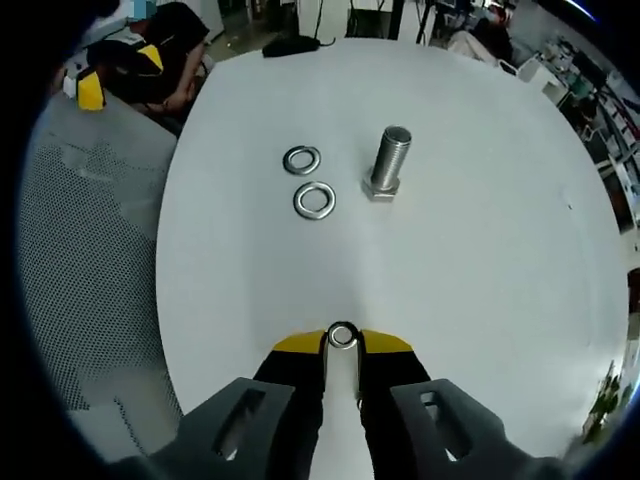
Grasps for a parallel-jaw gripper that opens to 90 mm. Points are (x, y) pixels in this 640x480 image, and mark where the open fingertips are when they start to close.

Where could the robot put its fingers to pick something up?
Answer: [[361, 145], [417, 183]]

